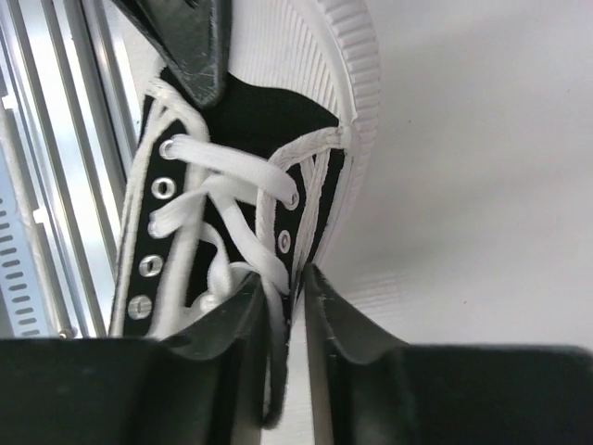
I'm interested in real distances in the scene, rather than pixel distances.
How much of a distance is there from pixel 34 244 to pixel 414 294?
0.324 m

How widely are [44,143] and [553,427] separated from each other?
14.79 inches

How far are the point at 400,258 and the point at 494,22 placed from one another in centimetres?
18.0

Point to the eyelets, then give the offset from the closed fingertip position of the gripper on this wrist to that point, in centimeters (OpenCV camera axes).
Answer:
[168, 149], offset (-4.7, -5.0, -0.7)

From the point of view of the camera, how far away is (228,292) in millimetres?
131

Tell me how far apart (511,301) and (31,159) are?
0.409 meters

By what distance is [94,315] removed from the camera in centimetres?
31.7

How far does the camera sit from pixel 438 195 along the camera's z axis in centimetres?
26.9

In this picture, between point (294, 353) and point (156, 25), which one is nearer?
point (156, 25)

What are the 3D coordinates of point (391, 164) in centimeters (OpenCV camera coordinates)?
(7.1, -4.6, 27.2)

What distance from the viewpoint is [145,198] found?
14.1 centimetres

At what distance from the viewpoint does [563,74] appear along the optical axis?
251 millimetres

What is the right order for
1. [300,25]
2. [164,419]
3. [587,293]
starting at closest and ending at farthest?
1. [164,419]
2. [300,25]
3. [587,293]

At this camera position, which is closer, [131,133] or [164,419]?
[164,419]

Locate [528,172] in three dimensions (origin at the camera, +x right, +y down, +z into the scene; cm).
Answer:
(16.8, -3.8, 25.9)

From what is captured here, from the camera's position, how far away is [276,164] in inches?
5.05

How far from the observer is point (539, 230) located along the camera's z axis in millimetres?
262

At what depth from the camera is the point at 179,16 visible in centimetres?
13.2
